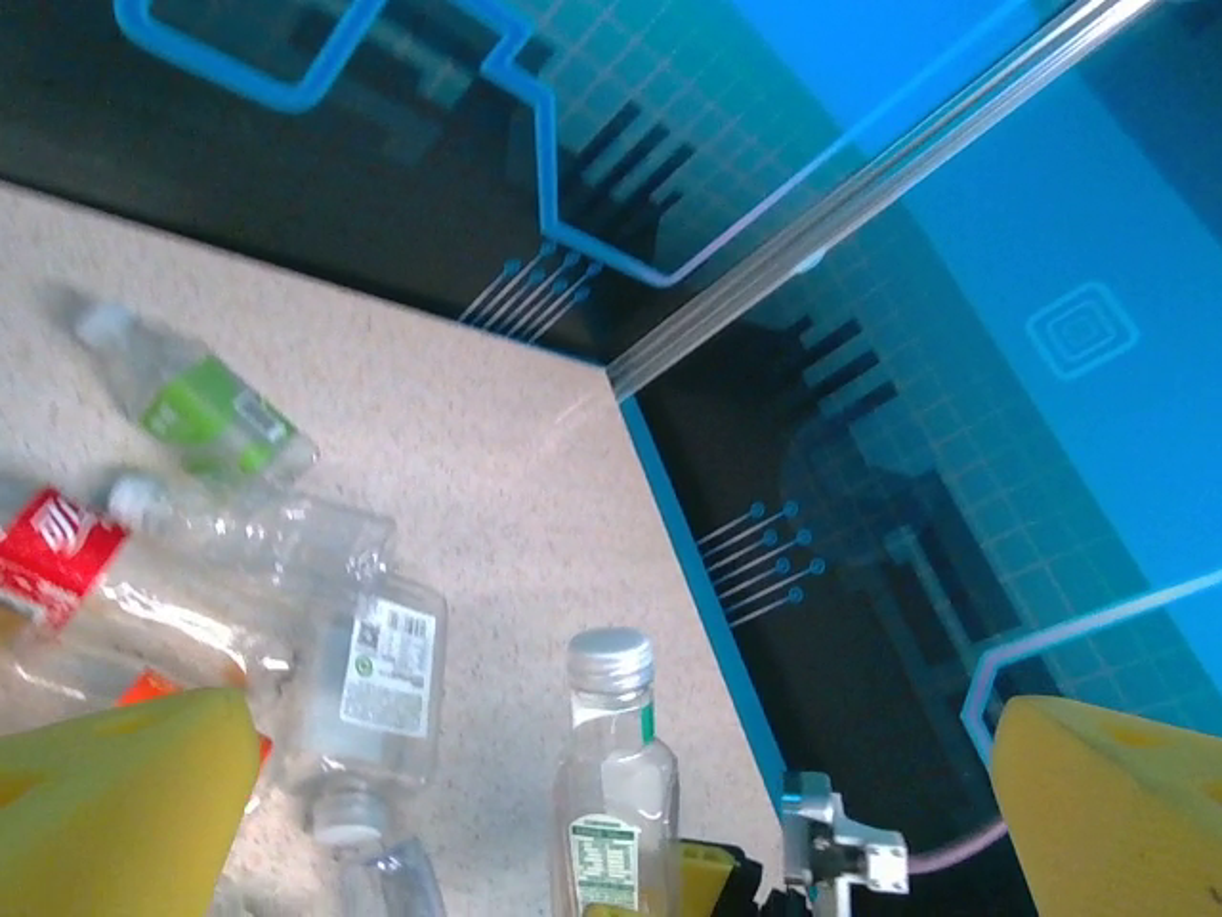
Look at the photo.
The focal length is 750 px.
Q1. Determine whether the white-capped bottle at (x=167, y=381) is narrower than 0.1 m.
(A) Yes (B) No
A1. A

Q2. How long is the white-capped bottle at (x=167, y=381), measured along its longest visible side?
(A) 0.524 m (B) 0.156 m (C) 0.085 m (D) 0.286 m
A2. B

